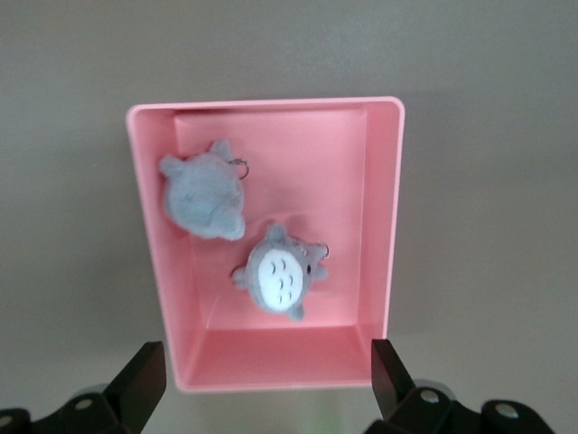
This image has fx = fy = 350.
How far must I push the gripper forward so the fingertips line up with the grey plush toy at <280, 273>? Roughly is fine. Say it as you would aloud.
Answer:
twenty-two centimetres
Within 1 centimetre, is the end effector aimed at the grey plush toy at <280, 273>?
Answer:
no
